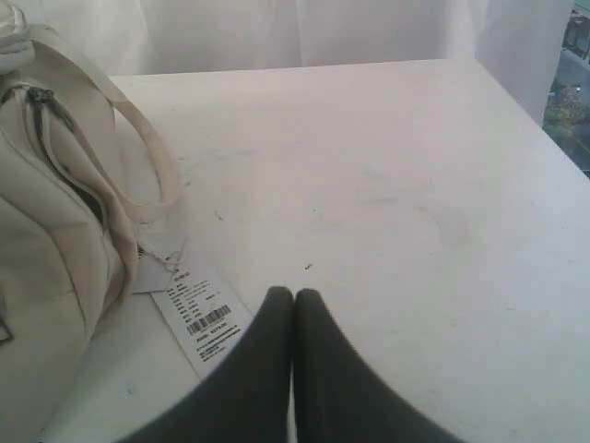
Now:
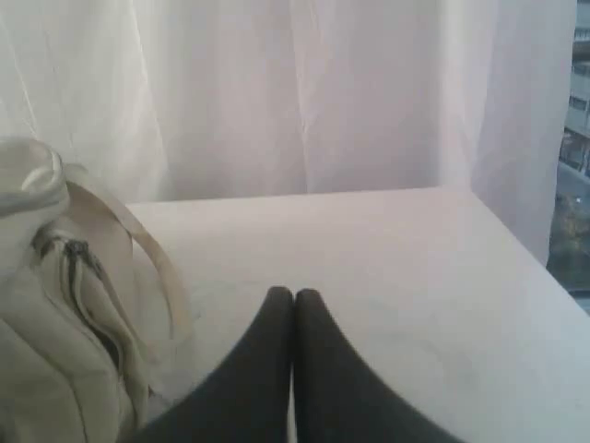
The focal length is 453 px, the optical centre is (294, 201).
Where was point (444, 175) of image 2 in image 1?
[450, 46]
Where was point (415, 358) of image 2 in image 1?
[408, 222]
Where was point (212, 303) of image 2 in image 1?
[202, 173]
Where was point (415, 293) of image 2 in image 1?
[412, 163]
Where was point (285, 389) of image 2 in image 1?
on the gripper
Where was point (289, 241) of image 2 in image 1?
[281, 114]
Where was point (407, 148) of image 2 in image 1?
[412, 14]
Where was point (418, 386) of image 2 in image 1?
[410, 246]
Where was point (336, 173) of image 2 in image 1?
[334, 43]
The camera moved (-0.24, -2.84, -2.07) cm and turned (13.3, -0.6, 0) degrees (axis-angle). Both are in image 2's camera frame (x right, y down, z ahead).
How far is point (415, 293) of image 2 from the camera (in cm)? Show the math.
Match in image 1: (412, 163)
Lens distortion: small
Corrected for the turn = (412, 163) rotated by (-13.3, 0.6, 0) degrees = (418, 269)
Shift in y = 269 − 293 = -24 px
Pixels from centre = 269 − 201 = 68 px
Depth = (focal length × move down − pixels from centre × move ahead) / shift = (453 × (-2.84) − 68 × (-2.07)) / (-24) = (-1286.52 − (-140.76)) / (-24) = -1145.76 / (-24) = 47.7 cm
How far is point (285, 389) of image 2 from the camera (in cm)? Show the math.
Match in image 1: it moves with the camera, so can't triangulate
Depth ≈ 7.6 cm
